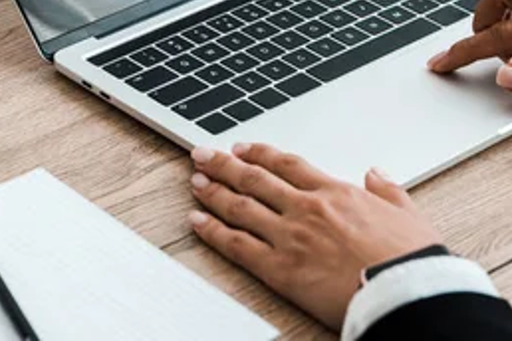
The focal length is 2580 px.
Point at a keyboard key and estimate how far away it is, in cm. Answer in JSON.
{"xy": [372, 50], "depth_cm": 148.5}
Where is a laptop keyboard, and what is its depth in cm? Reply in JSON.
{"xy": [308, 24], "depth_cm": 151.0}
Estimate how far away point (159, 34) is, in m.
1.501
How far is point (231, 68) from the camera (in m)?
1.467
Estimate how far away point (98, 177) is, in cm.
139.7
